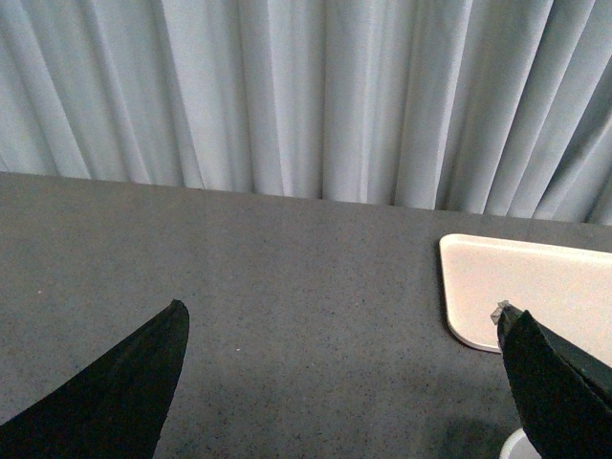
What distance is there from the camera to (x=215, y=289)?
48.5 centimetres

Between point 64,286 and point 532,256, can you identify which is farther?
point 532,256

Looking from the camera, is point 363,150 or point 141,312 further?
point 363,150

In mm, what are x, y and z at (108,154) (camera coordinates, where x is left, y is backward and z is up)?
(390, -751, 160)

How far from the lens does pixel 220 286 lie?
0.489m

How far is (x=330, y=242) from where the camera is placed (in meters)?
0.587

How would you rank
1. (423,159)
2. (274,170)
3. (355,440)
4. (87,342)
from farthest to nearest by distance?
1. (274,170)
2. (423,159)
3. (87,342)
4. (355,440)

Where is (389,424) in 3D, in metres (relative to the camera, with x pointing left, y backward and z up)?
(-0.072, -0.327, -0.163)

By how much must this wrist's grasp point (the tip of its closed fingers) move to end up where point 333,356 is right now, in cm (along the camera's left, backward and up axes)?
(-2.0, -29.0, -10.3)

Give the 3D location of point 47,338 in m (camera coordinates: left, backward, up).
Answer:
(0.279, -0.409, -0.112)

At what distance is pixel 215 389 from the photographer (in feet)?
1.164

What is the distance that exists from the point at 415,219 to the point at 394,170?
3.86 inches

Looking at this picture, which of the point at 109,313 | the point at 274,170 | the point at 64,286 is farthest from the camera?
the point at 274,170

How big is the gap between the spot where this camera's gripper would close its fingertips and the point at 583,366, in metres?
0.054

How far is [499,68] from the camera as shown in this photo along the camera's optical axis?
1.758 feet

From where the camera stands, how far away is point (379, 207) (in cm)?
69.9

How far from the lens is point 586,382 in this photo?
0.233 ft

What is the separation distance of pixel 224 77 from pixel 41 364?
0.484 m

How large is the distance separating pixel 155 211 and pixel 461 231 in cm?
52.3

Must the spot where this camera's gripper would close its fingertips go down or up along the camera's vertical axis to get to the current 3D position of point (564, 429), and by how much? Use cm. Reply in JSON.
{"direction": "down", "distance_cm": 1.8}

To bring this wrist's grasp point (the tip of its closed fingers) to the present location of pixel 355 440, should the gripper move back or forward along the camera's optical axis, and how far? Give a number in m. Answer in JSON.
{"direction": "forward", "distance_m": 0.212}

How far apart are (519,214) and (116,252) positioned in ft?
2.179

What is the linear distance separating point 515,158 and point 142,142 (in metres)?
0.647

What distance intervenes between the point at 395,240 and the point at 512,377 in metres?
0.512

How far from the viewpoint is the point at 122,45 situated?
1.986ft

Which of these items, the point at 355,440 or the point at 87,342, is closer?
the point at 355,440

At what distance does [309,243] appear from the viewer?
583 mm
